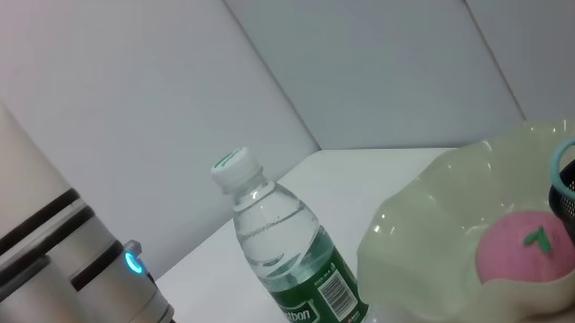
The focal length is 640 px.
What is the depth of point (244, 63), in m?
0.93
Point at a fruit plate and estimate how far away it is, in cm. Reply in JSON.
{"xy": [417, 249], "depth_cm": 51.5}
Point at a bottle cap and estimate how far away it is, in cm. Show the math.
Location: (238, 165)
Edges: (216, 182), (253, 157)
Apparent size = √((253 − 216)² + (182 − 157)²) = 45 px
Real size ≈ 3.0 cm
Distance = focal length × real size ÷ apparent size = 640 × 3.0 ÷ 45 = 42.7 cm
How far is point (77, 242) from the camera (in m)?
0.33
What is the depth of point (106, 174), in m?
0.86
